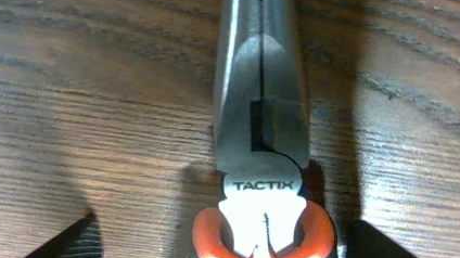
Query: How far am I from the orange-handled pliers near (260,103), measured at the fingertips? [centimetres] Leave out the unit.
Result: 4.8
